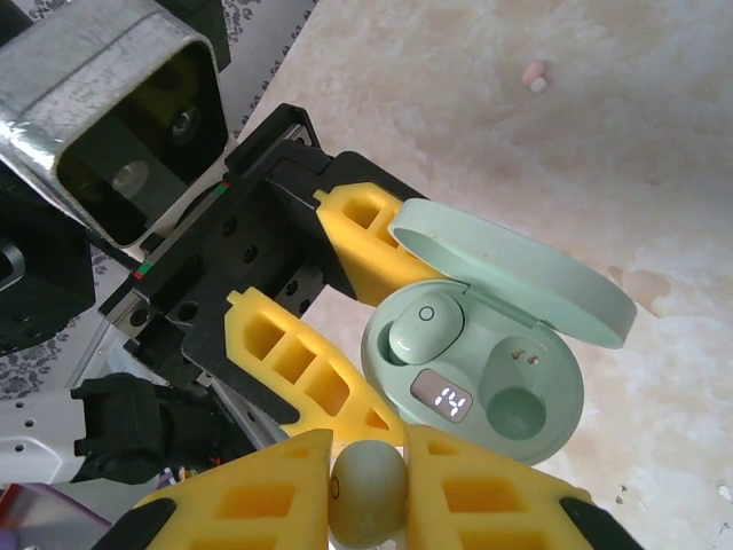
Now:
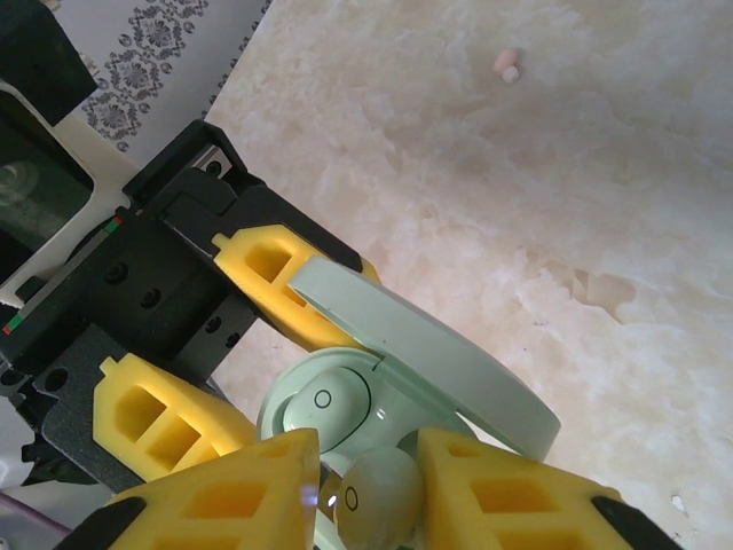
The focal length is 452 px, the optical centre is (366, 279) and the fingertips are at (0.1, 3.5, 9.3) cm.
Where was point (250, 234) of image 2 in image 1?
[345, 190]
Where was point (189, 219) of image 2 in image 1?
[291, 178]
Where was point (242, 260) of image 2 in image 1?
[340, 211]
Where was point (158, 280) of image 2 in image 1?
[255, 238]
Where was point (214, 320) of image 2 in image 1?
[291, 284]
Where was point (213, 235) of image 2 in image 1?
[314, 191]
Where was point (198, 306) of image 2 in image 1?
[280, 270]
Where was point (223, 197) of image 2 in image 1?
[320, 160]
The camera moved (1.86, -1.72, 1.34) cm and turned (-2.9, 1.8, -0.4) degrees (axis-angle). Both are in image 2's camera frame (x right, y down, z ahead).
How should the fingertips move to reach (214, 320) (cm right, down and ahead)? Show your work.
In image 1: (291, 284)
Lens distortion: small
Without the rotation = (291, 284) rotated by (2.9, -1.8, 0.4) degrees = (276, 260)
Disparity in x = 276 − 214 = 62 px
Pixels from centre = 276 − 366 = -90 px
Depth = (focal length × move right − pixels from centre × move ahead) ÷ disparity = (452 × 1.86 − (-90) × 1.34) ÷ 62 = (840.72 − (-120.6)) ÷ 62 = 961.32 ÷ 62 = 15.5 cm
Right of the camera = (x − centre x) × depth ÷ focal length = (214 − 366) × 15.5 ÷ 452 = -5.2 cm
Down from the camera = (y − centre y) × depth ÷ focal length = (320 − 279) × 15.5 ÷ 452 = 1.4 cm
Offset = (right, down, depth) − fingertips = (-5.2, 1.4, 15.5) − (0.1, 3.5, 9.3) = (-5.3, -2.1, 6.2) cm
Between the fingers? no
